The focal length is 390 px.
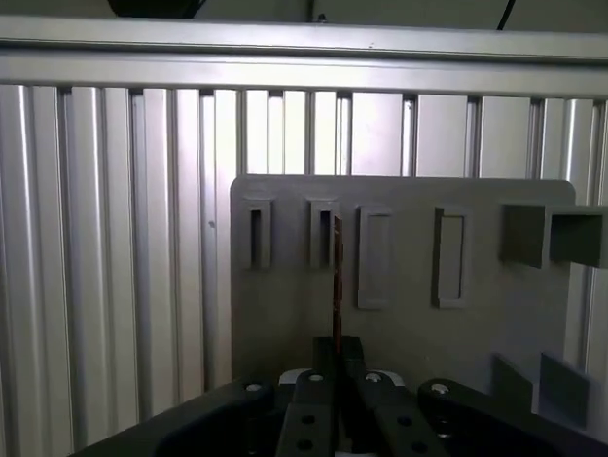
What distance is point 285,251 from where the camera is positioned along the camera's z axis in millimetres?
219

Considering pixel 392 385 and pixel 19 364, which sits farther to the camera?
pixel 19 364

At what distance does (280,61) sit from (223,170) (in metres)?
0.071

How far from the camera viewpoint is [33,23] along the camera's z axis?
0.208 metres

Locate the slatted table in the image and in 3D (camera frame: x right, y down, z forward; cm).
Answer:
[110, 239], at (-11.2, 0.6, 22.2)

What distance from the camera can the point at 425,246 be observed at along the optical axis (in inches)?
8.82

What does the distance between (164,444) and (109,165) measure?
0.588 ft

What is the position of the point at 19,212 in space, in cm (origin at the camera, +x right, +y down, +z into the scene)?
(-16.2, -0.9, 21.7)

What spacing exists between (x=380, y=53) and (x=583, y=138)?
5.34 inches

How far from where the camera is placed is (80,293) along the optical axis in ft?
0.732

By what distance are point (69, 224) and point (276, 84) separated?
5.69 inches

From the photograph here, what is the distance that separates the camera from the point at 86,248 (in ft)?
0.726

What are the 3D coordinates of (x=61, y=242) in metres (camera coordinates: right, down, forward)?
(-0.140, 0.008, 0.220)

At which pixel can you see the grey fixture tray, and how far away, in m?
[411, 335], 0.228 m

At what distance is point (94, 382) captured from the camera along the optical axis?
0.227 m

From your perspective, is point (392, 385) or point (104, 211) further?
point (104, 211)

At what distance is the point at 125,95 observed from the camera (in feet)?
0.710

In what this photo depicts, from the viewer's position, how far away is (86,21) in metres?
0.210
